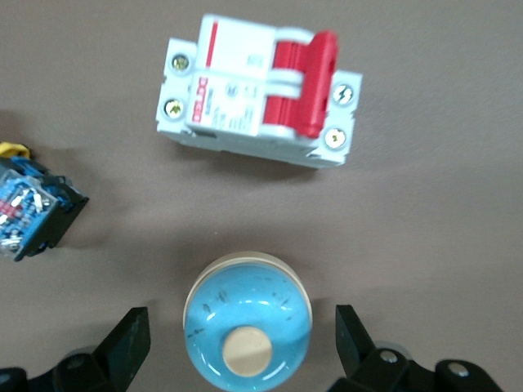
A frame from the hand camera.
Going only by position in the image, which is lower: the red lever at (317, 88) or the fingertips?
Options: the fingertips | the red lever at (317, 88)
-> the fingertips
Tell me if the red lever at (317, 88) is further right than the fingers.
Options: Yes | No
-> Yes
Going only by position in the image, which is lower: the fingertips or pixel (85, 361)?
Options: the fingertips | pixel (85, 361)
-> pixel (85, 361)
